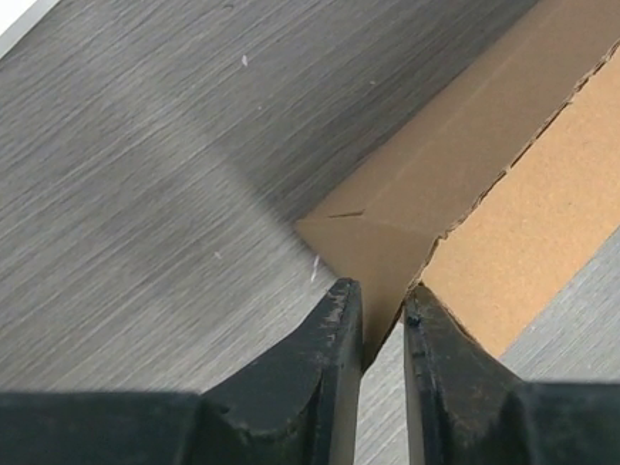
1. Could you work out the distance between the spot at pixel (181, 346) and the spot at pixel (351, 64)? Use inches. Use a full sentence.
The real-world distance between the spot at pixel (181, 346) and the spot at pixel (351, 64) is approximately 7.5in.
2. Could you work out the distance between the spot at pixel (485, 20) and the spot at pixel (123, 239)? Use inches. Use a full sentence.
The real-world distance between the spot at pixel (485, 20) and the spot at pixel (123, 239) is approximately 10.0in.
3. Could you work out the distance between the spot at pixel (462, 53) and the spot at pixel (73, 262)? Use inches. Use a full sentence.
The real-world distance between the spot at pixel (462, 53) and the spot at pixel (73, 262) is approximately 10.1in.
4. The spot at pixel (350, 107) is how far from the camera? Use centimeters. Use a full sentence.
In camera coordinates, the spot at pixel (350, 107) has a depth of 36.7cm.
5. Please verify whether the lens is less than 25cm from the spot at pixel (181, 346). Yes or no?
No
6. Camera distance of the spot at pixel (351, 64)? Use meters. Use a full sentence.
The spot at pixel (351, 64) has a depth from the camera of 0.366m.
